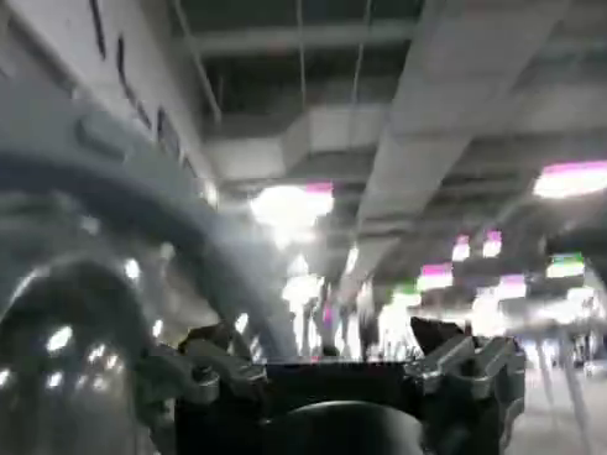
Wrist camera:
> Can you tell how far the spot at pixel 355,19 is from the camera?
4.07 m
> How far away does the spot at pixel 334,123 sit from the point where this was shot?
5.64 m
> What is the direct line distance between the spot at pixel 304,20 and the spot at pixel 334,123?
1.73 m
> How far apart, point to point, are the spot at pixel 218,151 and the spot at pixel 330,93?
1.67 m
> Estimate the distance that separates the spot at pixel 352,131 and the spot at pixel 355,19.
1.92 m
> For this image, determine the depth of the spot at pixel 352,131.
5.84 m
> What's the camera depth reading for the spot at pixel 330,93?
5.37 m
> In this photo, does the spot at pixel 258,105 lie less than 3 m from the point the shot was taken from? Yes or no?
no
